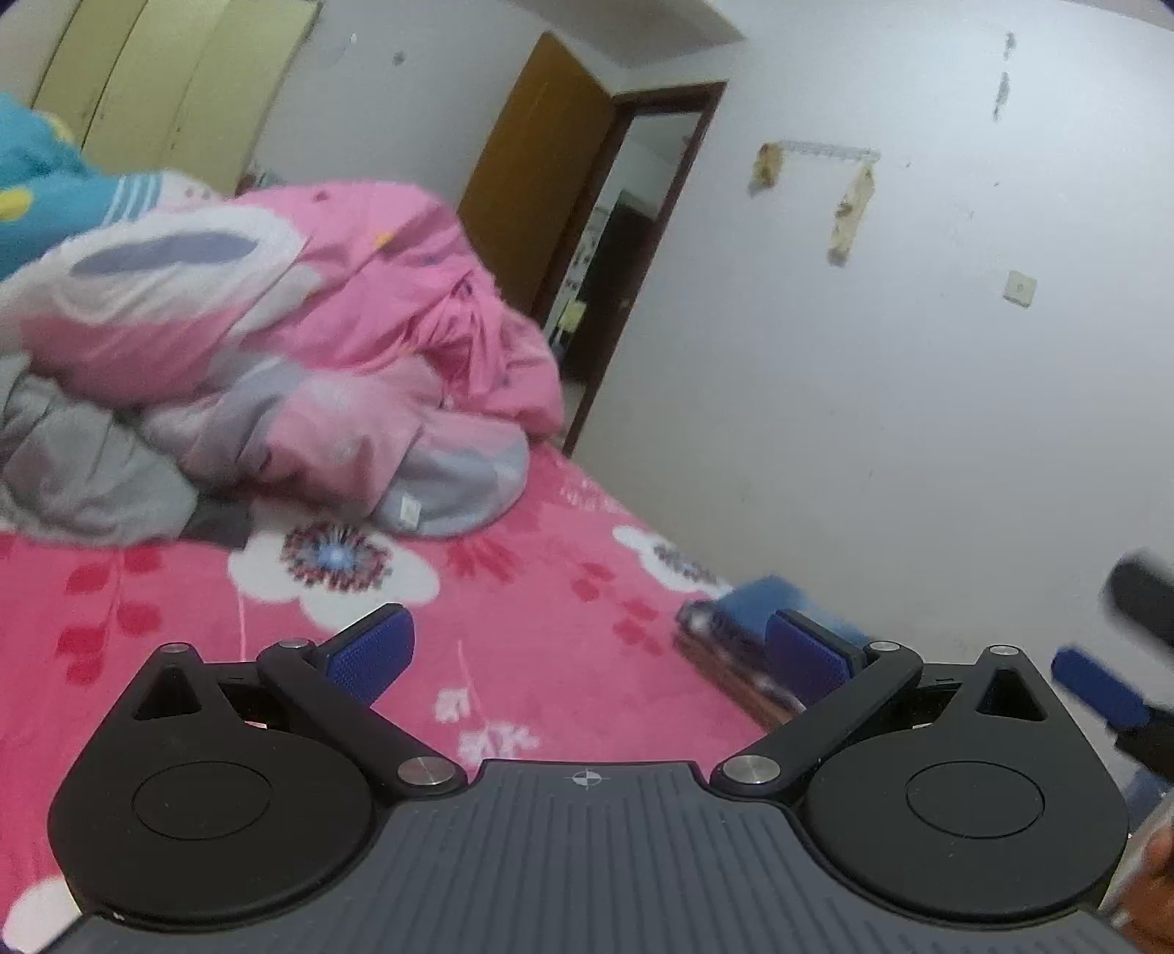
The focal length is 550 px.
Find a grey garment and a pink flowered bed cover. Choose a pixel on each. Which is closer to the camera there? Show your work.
Grey garment: pixel (442, 492), depth: about 71.6 cm
Pink flowered bed cover: pixel (544, 617), depth: about 63.6 cm
Depths: 63.6 < 71.6
Closer to the camera: pink flowered bed cover
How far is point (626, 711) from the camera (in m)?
0.52
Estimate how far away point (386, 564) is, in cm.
60.1
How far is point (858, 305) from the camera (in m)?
1.50
